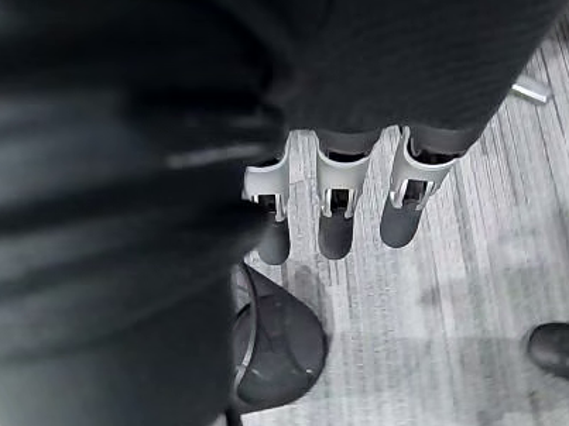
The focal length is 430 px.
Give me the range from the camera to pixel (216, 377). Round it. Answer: 7 cm
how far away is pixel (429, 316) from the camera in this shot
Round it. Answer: 56 cm
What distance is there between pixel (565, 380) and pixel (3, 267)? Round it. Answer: 60 cm
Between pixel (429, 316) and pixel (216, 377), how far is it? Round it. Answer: 55 cm
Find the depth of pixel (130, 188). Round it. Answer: 5 cm
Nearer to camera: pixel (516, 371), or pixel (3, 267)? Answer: Pixel (3, 267)
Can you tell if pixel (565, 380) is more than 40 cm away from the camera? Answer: Yes
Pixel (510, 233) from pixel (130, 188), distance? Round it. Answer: 61 cm
